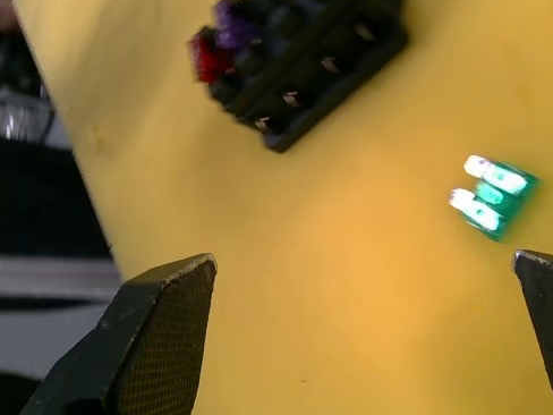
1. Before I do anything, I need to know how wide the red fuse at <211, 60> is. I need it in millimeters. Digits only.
12
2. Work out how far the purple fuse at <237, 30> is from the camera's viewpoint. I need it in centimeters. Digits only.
15.6
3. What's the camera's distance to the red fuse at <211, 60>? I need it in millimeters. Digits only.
162
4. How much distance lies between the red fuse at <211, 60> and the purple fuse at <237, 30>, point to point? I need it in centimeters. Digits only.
1.6
